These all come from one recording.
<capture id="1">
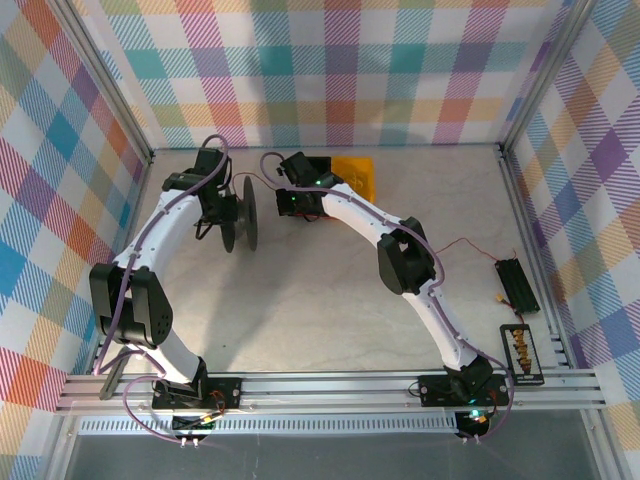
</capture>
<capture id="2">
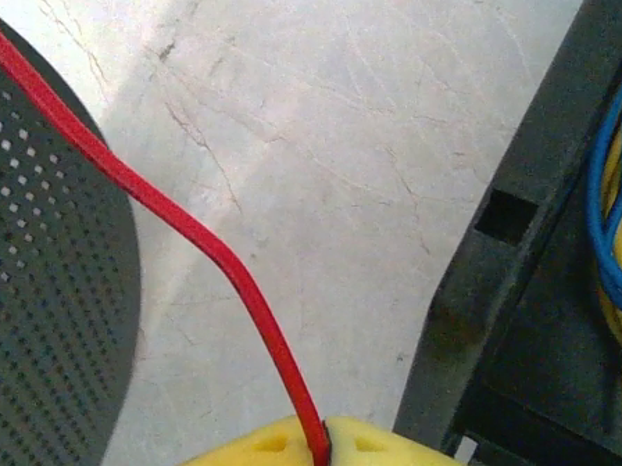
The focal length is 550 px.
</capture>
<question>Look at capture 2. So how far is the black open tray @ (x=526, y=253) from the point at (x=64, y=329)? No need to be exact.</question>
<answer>approx. 12cm</answer>
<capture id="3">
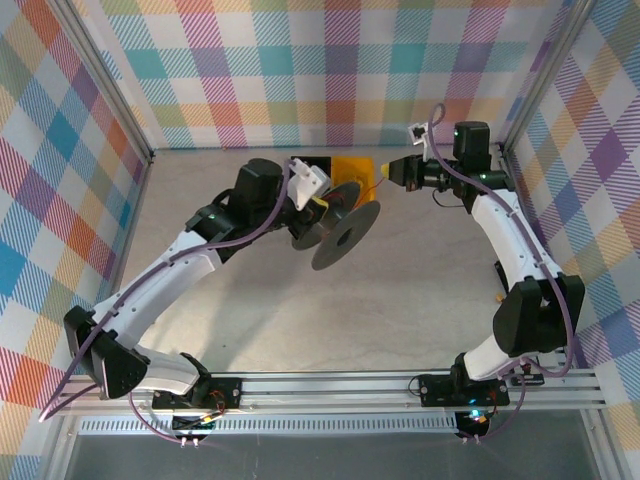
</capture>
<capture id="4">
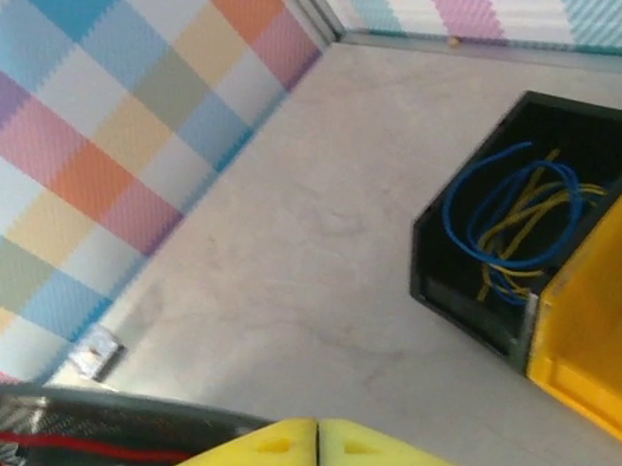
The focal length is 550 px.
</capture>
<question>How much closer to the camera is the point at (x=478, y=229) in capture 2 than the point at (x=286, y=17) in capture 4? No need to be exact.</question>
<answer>77cm</answer>
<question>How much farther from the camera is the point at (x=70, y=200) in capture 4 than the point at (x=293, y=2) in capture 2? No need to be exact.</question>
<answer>58cm</answer>
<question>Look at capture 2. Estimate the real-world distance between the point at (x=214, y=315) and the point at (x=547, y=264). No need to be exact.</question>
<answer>approx. 10cm</answer>
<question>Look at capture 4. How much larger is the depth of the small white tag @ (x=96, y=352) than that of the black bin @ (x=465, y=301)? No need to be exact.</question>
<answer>approx. 30cm</answer>
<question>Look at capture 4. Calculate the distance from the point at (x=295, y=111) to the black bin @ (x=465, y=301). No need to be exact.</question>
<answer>approx. 48cm</answer>
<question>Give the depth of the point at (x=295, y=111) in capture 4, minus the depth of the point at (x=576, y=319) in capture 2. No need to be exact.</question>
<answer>65cm</answer>
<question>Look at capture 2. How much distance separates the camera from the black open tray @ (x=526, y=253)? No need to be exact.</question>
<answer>approx. 8cm</answer>
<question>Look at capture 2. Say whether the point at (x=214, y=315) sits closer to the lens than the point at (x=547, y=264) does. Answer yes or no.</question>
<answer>no</answer>
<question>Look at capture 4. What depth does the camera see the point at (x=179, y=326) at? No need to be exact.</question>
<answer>approx. 66cm</answer>
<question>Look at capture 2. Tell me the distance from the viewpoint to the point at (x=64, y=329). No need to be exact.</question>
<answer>approx. 14cm</answer>
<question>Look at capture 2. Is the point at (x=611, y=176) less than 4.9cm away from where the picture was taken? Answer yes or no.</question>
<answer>no</answer>
